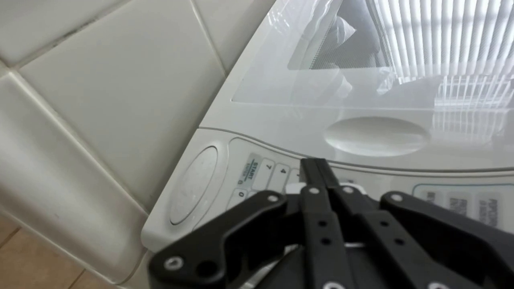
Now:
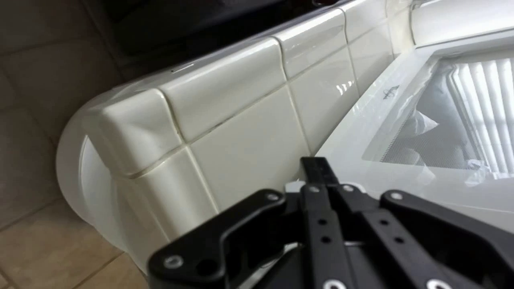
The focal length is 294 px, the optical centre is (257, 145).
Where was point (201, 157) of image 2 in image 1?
[46, 85]
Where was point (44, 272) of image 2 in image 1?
out of view
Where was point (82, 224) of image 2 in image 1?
out of view
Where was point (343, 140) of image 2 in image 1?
[263, 49]
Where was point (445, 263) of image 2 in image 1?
on the gripper
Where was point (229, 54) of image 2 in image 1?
out of view
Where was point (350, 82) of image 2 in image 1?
out of view
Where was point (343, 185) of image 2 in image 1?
on the gripper
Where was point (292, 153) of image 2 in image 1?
[203, 74]
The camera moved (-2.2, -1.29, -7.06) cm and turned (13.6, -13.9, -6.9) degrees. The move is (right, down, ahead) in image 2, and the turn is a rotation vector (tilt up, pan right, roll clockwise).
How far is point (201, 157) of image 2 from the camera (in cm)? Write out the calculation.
Match in image 1: (46, 85)
Lens distortion: small
Without the rotation = (46, 85) rotated by (-13.6, 13.9, 6.9) degrees = (147, 141)
Disparity in x = 147 - 201 = -54 px
Pixels from centre = 147 - 257 = -110 px
Depth = (focal length * move right - pixels from centre * move ahead) / disparity = (294 * (-2.2) - (-110) * (-7.06)) / (-54) = (-646.8 - 776.6) / (-54) = -1423.4 / (-54) = 26.4 cm
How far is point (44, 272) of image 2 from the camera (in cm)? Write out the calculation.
Match in image 1: out of view, so can't triangulate
Depth: about 94.3 cm
